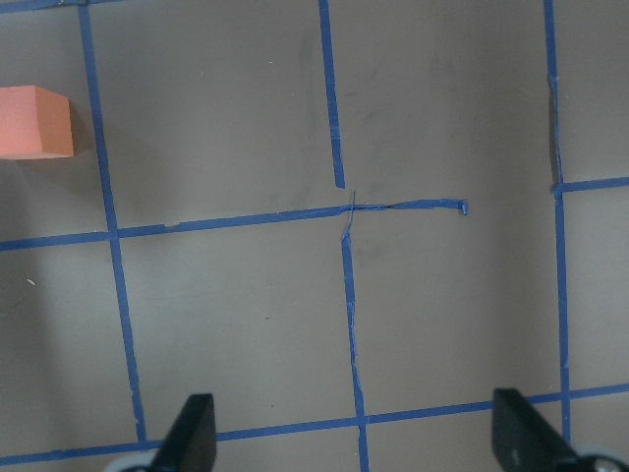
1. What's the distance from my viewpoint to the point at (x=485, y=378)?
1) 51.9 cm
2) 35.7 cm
1
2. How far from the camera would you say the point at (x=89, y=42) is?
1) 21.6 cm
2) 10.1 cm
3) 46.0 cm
3
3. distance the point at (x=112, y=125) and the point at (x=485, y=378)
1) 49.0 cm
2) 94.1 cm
1
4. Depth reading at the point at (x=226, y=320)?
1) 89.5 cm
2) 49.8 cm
2
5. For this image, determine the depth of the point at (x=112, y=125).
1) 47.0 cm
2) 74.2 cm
1
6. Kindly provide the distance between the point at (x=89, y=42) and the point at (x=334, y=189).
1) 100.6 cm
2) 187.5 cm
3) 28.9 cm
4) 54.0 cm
3
